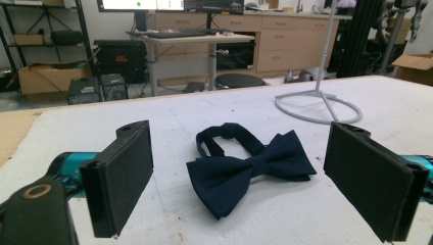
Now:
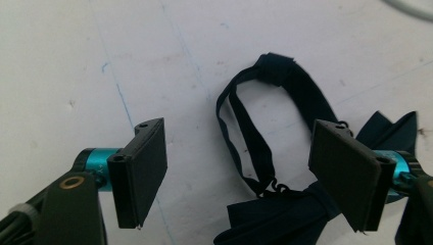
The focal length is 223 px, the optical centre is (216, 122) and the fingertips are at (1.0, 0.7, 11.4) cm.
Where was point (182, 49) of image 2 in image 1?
[181, 127]
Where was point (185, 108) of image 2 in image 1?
[179, 146]
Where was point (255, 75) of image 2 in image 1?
[219, 130]
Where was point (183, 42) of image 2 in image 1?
[182, 125]
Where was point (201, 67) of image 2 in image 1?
[191, 133]
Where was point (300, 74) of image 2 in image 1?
[242, 129]
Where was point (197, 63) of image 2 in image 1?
[189, 131]
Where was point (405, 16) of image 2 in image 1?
[304, 121]
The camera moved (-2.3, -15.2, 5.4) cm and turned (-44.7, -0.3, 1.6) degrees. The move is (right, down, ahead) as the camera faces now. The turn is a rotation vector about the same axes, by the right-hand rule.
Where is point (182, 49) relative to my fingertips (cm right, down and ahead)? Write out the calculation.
In image 1: (181, 127)
Lens distortion: small
Corrected for the turn = (181, 127) rotated by (44.7, 0.3, -1.6) degrees = (166, -87)
Shift in y = -87 - 49 = -136 px
Pixels from centre = -87 - 122 = -209 px
Depth = (focal length × move down - pixels from centre × move ahead) / shift = (223 × (-15.2) - (-209) × 5.4) / (-136) = (-3389.6 - (-1128.6)) / (-136) = -2261 / (-136) = 16.6 cm
Right of the camera = (x - centre x) × depth / focal length = (182 - 216) × 16.6 / 223 = -2.5 cm
Down from the camera = (y - centre y) × depth / focal length = (49 - 122) × 16.6 / 223 = -5.4 cm
Offset = (right, down, depth) - fingertips = (-2.5, -5.4, 16.6) - (1.0, 0.7, 11.4) = (-3.5, -6.1, 5.2) cm
Between the fingers? no
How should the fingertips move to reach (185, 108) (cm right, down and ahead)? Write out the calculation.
In image 1: (179, 146)
Lens distortion: small
Corrected for the turn = (179, 146) rotated by (44.7, 0.3, -1.6) degrees = (168, -54)
Shift in y = -54 - 108 = -162 px
Pixels from centre = -54 - 122 = -176 px
Depth = (focal length × move down - pixels from centre × move ahead) / shift = (223 × (-15.2) - (-176) × 5.4) / (-162) = (-3389.6 - (-950.4)) / (-162) = -2439.2 / (-162) = 15.1 cm
Right of the camera = (x - centre x) × depth / focal length = (185 - 216) × 15.1 / 223 = -2.1 cm
Down from the camera = (y - centre y) × depth / focal length = (108 - 122) × 15.1 / 223 = -0.9 cm
Offset = (right, down, depth) - fingertips = (-2.1, -0.9, 15.1) - (1.0, 0.7, 11.4) = (-3.1, -1.6, 3.7) cm
Between the fingers? no
